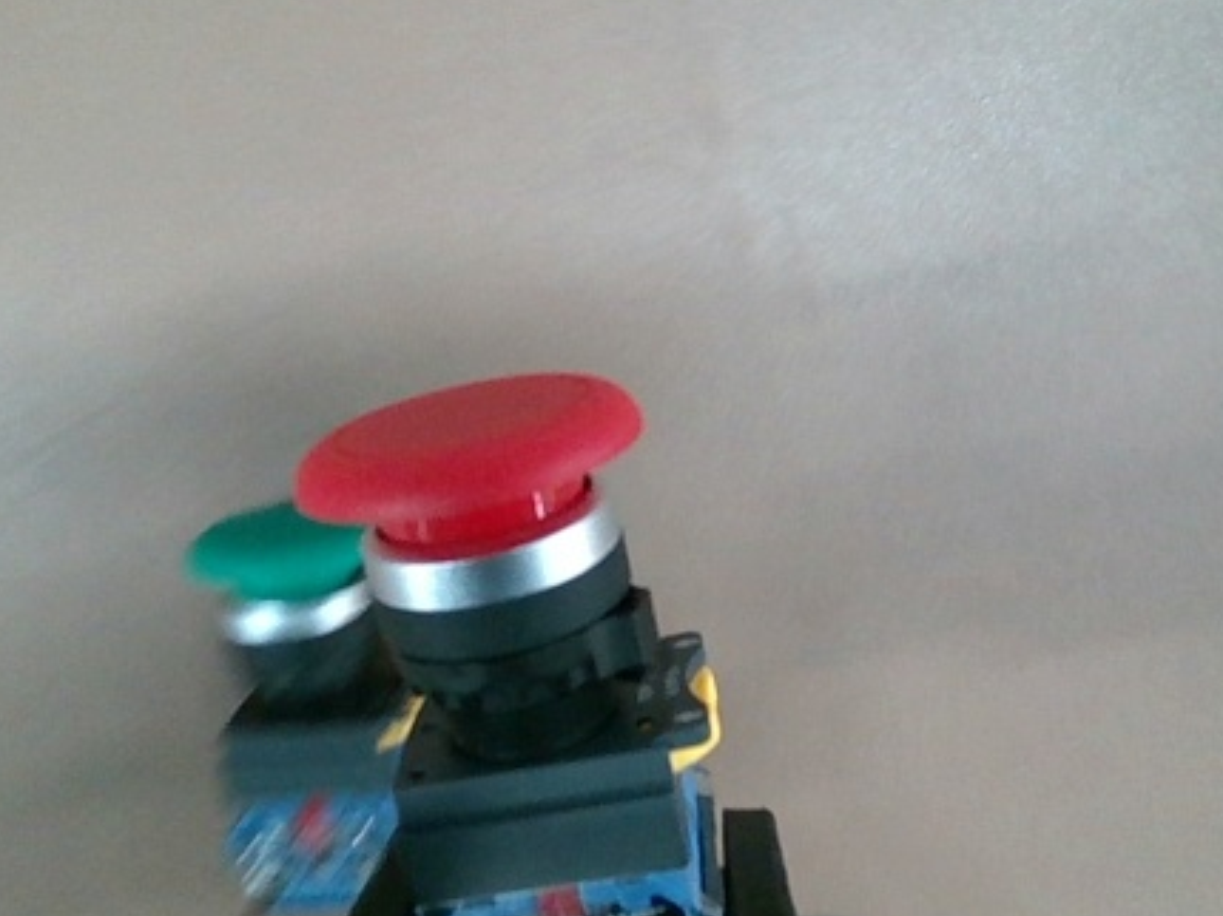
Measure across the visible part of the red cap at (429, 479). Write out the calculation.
Physical size ~ 3.8 cm
Edge pixels: (309, 514), (640, 419)
Size in the image = sqrt((640 - 309)**2 + (514 - 419)**2) = 344 px
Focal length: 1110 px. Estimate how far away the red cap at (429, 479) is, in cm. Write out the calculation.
Distance = focal length * physical size / size in the image = 1110 * 3.8 / 344 = 12.3 cm
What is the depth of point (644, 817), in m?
0.123
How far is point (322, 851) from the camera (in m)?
0.216
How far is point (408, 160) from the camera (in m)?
0.221
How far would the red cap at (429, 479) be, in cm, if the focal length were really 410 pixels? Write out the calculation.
Distance = focal length * physical size / size in the image = 410 * 3.8 / 344 = 4.5 cm
